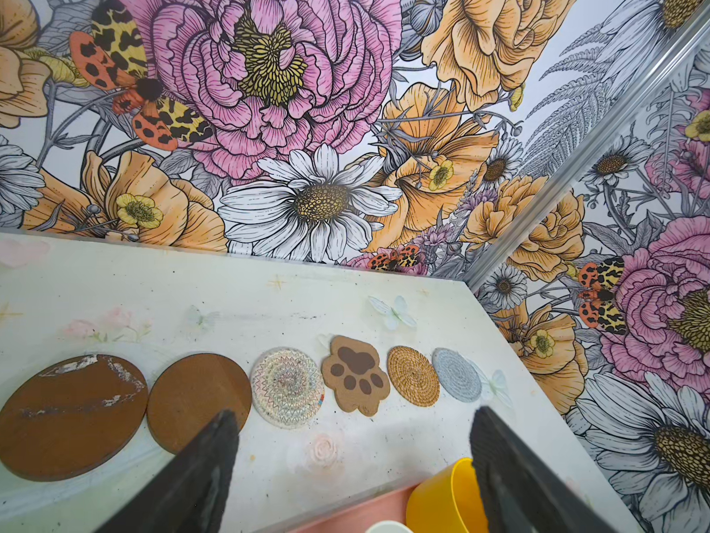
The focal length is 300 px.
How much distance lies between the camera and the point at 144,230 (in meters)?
0.48

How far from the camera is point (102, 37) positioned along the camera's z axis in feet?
1.05

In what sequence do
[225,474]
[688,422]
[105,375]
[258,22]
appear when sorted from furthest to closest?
1. [688,422]
2. [258,22]
3. [105,375]
4. [225,474]

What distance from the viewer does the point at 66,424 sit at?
0.28m

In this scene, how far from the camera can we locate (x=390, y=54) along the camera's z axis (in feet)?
1.40

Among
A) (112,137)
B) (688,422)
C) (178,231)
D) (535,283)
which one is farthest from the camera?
(535,283)

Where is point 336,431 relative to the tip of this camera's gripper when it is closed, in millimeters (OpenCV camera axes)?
(-25, 159, 315)

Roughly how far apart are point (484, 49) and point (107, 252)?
0.65 metres

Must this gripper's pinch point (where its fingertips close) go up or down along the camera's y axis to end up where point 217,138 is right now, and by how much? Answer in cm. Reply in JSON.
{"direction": "up", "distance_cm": 22.1}

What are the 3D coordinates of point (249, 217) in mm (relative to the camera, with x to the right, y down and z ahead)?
(-188, -82, 532)

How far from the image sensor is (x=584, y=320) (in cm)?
69.5

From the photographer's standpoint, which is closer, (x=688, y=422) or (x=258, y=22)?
(x=258, y=22)

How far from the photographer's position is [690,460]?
0.55 m

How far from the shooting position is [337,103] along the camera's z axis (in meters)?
0.45

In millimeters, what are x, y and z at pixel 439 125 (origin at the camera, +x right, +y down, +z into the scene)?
(152, -241, 535)

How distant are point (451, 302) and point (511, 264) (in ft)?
0.74

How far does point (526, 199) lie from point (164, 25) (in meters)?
0.80

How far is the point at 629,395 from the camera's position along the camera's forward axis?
62.3 centimetres

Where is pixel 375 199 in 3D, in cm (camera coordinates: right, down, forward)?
(4.1, -12.8, 59.9)

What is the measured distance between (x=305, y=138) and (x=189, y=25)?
187mm

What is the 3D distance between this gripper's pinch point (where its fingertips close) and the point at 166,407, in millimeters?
324

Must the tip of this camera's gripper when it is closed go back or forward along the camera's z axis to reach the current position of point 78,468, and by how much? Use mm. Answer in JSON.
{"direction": "forward", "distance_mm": 173}

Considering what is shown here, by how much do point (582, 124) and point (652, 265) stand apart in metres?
0.31

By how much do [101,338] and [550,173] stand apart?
3.008ft

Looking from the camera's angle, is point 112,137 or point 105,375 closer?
point 105,375

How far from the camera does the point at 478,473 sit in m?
0.09

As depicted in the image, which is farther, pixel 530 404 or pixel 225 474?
pixel 530 404
